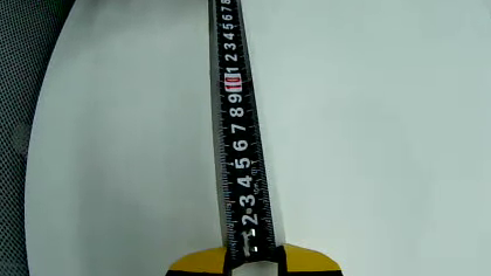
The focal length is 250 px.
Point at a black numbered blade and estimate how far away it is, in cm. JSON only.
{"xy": [241, 166], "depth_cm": 11.9}
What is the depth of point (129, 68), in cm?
16.3
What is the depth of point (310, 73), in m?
0.16
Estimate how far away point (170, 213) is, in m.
0.13
